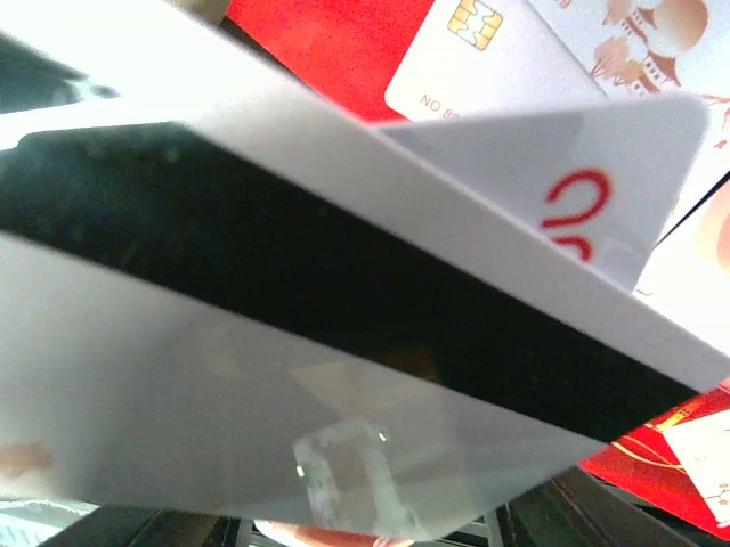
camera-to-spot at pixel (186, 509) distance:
6.3 centimetres
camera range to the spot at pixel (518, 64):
11.3 centimetres
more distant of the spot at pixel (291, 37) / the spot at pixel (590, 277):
the spot at pixel (291, 37)
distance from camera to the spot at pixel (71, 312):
4.3 centimetres
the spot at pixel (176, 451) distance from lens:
5.5 centimetres
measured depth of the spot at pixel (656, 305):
13.1 centimetres
